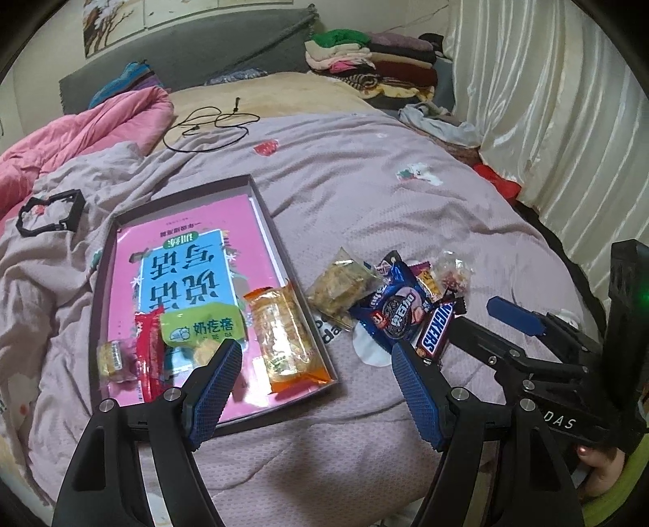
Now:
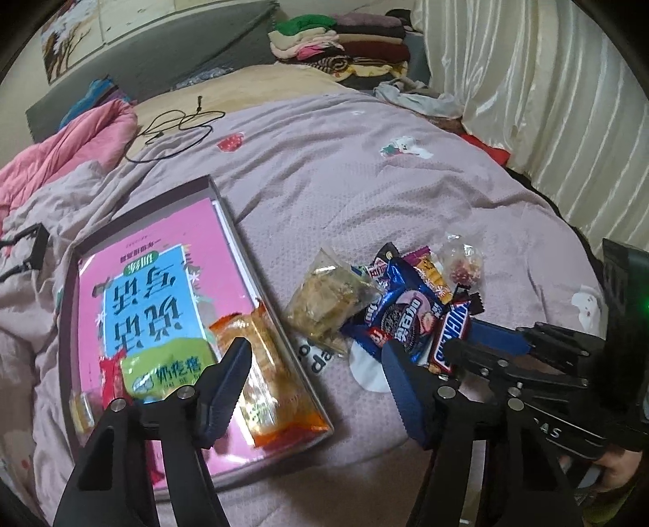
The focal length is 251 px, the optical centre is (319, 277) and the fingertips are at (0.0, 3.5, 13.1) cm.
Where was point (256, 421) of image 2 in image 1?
[276, 370]
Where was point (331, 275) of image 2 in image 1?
[348, 267]
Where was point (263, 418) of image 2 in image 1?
[282, 367]
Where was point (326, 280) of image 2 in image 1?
[343, 270]
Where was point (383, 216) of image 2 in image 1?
[392, 229]
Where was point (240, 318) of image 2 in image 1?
[272, 290]
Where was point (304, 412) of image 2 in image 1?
[316, 366]
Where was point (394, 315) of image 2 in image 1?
[392, 304]
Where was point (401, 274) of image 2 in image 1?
[402, 274]
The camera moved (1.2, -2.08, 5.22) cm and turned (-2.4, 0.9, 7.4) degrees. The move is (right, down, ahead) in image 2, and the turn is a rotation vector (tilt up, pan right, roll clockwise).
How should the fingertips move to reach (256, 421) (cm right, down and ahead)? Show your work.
In image 1: (276, 370)
Lens distortion: too large to triangulate
Depth ≈ 13.4 cm
Right of the camera ≈ -3.9 cm
Down from the camera ≈ 8.9 cm
From the fingertips = (right, down, depth) - fingertips = (-3.9, 8.9, 13.4) - (0.0, 3.5, 13.1) = (-3.9, 5.4, 0.3) cm
Would closing now pinch that exact spot? no
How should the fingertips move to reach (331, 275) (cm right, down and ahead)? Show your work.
In image 1: (348, 267)
Lens distortion: small
Corrected for the turn = (348, 267) rotated by (2.4, -0.9, -7.4) degrees = (342, 253)
Shift in y = 253 - 275 = -22 px
Pixels from centre = 253 - 277 = -24 px
Depth = (focal length * move down - pixels from centre * move ahead) / shift = (251 * (-2.08) - (-24) * 5.22) / (-22) = (-522.08 - (-125.28)) / (-22) = -396.8 / (-22) = 18.0 cm
Right of the camera = (x - centre x) * depth / focal length = (331 - 319) * 18.0 / 251 = 0.9 cm
Down from the camera = (y - centre y) * depth / focal length = (275 - 277) * 18.0 / 251 = -0.1 cm
From the fingertips = (right, down, depth) - fingertips = (0.9, -0.1, 18.0) - (0.0, 3.5, 13.1) = (0.9, -3.6, 4.9) cm
Would closing now pinch that exact spot? no
